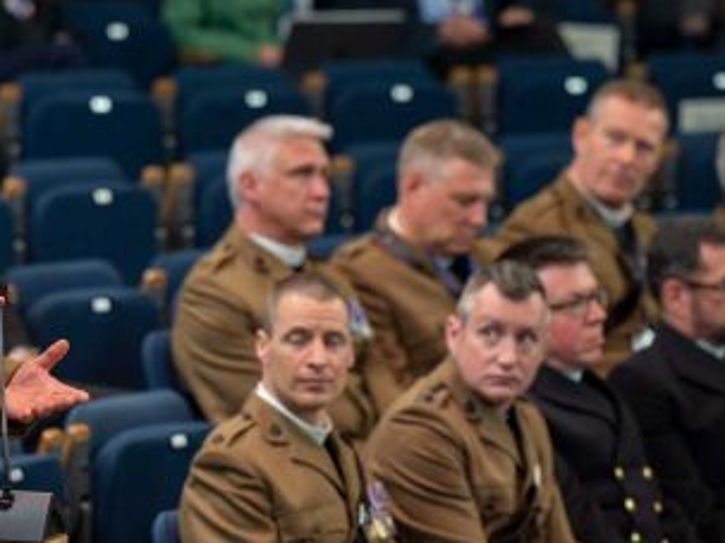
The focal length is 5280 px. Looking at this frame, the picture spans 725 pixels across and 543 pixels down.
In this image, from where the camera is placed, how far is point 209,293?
1119cm

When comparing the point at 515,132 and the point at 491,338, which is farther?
the point at 515,132

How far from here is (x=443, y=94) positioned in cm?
1539

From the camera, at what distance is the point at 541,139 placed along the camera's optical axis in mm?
15024

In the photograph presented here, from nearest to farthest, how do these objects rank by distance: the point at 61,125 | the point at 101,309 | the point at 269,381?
the point at 269,381 → the point at 101,309 → the point at 61,125

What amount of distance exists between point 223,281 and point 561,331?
0.80m

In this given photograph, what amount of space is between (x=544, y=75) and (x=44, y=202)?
3.45 m

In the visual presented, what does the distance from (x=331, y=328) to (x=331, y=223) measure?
4594 mm

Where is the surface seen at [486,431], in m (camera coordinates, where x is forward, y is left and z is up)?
(10.13, -0.24, -0.31)

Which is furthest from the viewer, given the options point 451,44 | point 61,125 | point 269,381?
point 451,44

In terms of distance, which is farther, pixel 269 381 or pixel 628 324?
pixel 628 324

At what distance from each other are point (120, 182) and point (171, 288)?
1.17m

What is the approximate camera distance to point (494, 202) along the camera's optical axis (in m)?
14.6

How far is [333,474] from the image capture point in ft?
31.1

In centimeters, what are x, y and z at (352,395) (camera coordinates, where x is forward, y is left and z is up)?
(1119, 2, -26)

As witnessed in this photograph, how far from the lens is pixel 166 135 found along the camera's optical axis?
15.1m

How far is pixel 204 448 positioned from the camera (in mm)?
9377

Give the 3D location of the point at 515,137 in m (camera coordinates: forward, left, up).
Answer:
(15.22, -0.44, 0.39)

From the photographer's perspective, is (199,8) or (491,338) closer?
(491,338)

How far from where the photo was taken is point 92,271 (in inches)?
481

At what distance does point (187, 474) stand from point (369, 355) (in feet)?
5.00

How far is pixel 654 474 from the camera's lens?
36.9ft

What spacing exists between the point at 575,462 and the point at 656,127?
99.8 inches
